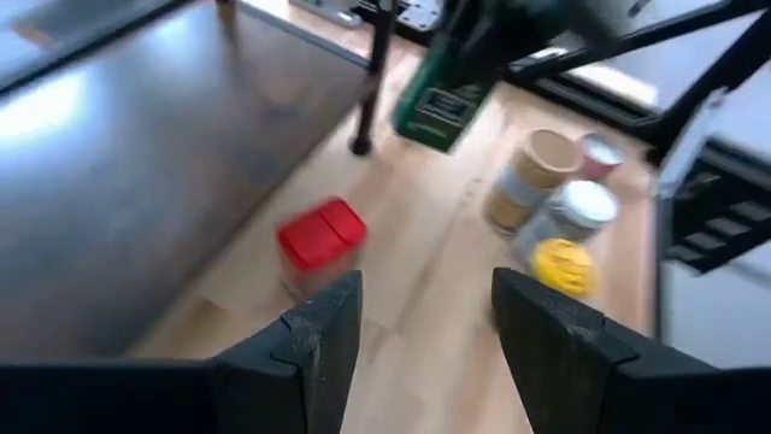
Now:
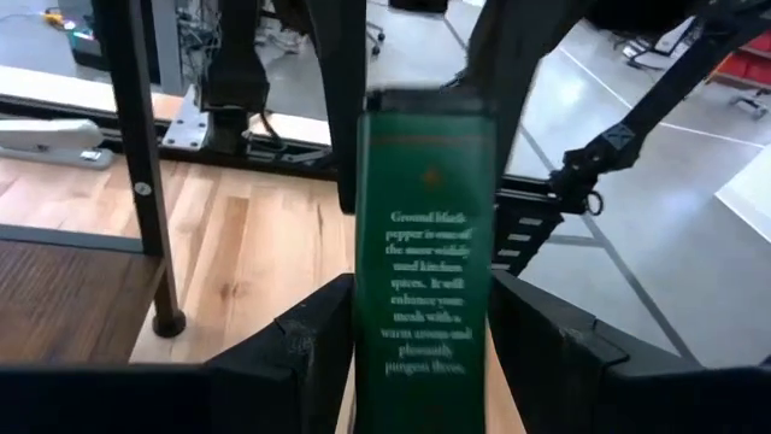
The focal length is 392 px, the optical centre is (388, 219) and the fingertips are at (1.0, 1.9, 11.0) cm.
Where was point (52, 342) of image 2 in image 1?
[299, 94]
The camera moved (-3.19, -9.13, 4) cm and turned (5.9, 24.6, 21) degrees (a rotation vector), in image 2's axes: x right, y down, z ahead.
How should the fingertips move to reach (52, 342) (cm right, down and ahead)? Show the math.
Same point in image 1: (299, 94)
Lens distortion: small
Corrected for the turn = (299, 94) rotated by (-5.9, -24.6, -21) degrees = (53, 196)
Disparity in y = 196 − 342 = -146 px
Pixels from centre = 196 − 219 = -23 px
Depth = (focal length × move down − pixels from centre × move ahead) / disparity = (392 × (-9.13) − (-23) × 4) / (-146) = (-3578.96 − (-92)) / (-146) = -3486.96 / (-146) = 23.9 cm
Right of the camera ≈ -20.8 cm
Down from the camera ≈ 7.6 cm
Offset = (right, down, depth) − fingertips = (-20.8, 7.6, 23.9) − (1.0, 1.9, 11.0) = (-21.8, 5.7, 12.9) cm
Between the fingers? no
